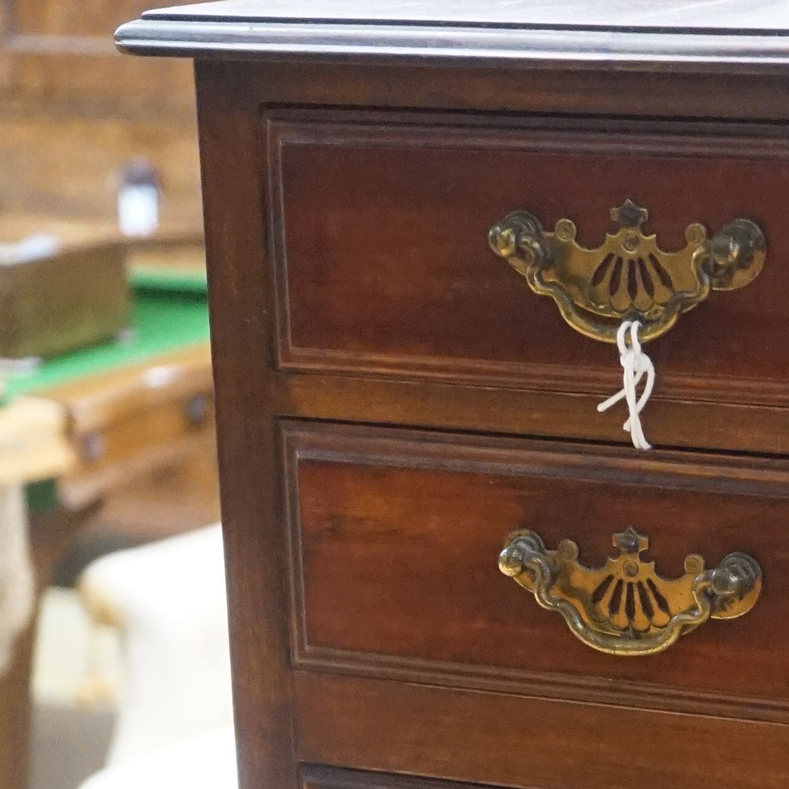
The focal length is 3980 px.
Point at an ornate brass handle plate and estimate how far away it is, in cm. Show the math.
Position in the image: (627, 268)
Endpoints: (500, 258), (759, 270)
Size in the image = sqrt((759 - 500)**2 + (270 - 258)**2) = 259 px
True size ~ 8.1 cm
Distance = focal length * true size / size in the image = 3980 * 8.1 / 259 = 124.5 cm
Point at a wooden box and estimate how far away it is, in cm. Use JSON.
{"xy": [759, 701], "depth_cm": 126.7}
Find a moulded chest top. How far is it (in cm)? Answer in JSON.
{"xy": [771, 23], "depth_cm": 120.3}
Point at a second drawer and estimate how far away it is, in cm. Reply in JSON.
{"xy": [637, 527], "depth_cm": 126.7}
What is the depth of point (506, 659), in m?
1.298
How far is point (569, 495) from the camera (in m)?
1.274
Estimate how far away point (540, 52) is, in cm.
121.9
